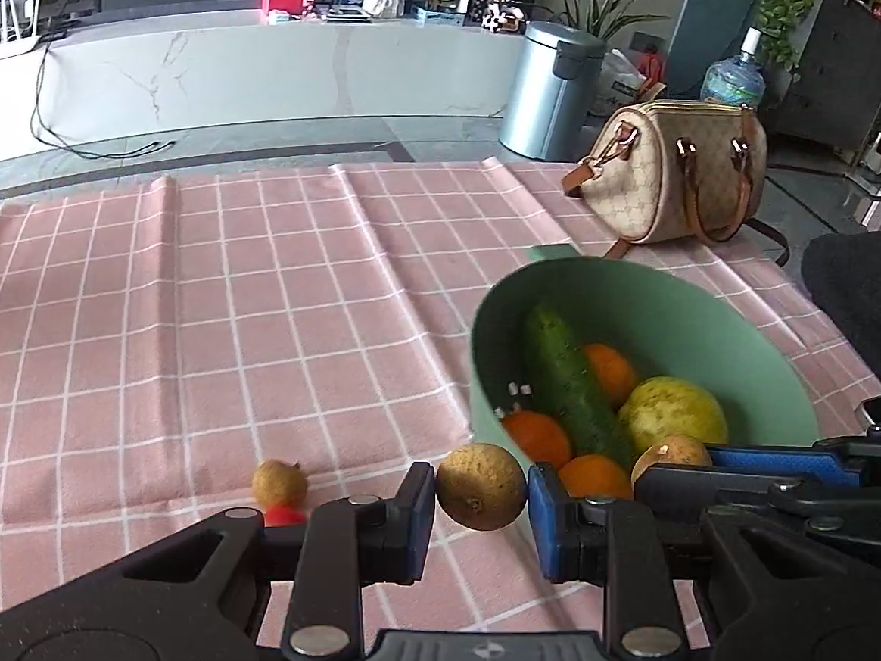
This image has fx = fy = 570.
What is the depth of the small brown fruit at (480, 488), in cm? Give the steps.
Actual size ≈ 2.3 cm
Endpoints: (480, 444), (480, 530)
Apparent size = 530 - 444 = 86 px
Distance = focal length * actual size / apparent size = 570 * 2.3 / 86 = 15.2 cm
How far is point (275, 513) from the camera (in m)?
0.231
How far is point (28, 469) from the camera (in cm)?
22.1
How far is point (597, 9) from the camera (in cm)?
178.3
